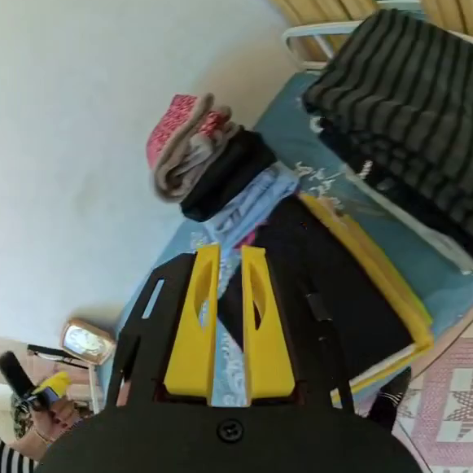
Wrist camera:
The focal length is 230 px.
**For the dark garment at (246, 155) to reach the location of the black garment at (282, 236), what distances along the camera's left/right, up/down and forward/back are needed? Use cm. Count left and down and forward as positive.**
[-6.0, 18.8, -6.8]

**I need to know whether the dark garment at (246, 155) is too wide for fingers that open to 15 cm. Is it? Yes or no?**
no

